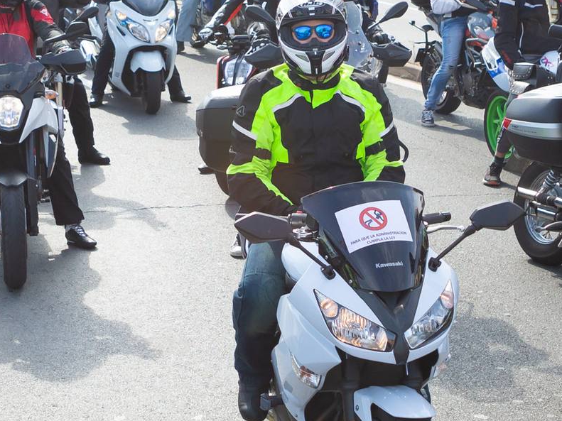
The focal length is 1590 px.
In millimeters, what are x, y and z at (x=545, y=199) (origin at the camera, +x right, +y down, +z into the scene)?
(1526, -61, 9143)

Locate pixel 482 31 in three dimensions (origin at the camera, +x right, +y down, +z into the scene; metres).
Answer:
(1.82, -1.61, 14.31)

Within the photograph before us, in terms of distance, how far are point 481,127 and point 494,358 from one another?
7500 millimetres

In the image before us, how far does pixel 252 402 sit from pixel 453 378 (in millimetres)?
1762

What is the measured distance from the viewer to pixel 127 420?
6738 millimetres

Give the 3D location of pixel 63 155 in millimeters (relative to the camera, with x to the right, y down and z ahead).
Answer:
(-1375, -350, 10069)

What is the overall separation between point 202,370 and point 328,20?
7.46 feet

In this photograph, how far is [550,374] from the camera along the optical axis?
7.35m

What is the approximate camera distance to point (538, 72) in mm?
12070

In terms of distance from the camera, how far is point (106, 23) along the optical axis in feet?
53.4

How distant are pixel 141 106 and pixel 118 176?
4.00 m

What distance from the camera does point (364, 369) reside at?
4.86m

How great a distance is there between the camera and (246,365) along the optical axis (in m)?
5.76

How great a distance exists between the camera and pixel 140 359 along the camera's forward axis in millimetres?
7696

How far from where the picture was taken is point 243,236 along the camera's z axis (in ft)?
17.6

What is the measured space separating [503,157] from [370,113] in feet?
19.0

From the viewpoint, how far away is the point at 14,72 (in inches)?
390
